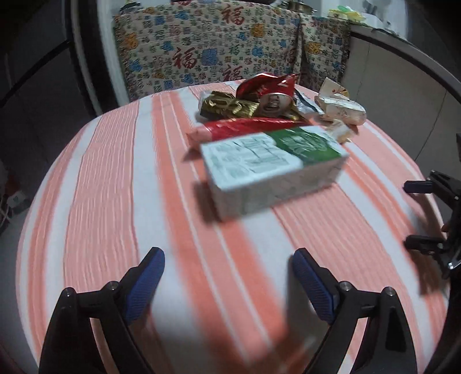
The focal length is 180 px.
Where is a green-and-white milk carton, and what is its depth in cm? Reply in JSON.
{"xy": [274, 169], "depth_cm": 10.9}
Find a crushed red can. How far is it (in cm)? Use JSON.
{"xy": [268, 95], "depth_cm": 18.5}
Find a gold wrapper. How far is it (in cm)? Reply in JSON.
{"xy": [228, 105], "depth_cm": 19.7}
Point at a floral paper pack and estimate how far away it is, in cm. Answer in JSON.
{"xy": [340, 108], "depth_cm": 20.3}
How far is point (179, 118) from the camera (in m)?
0.232
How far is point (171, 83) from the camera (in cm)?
69.6
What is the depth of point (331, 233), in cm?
12.3
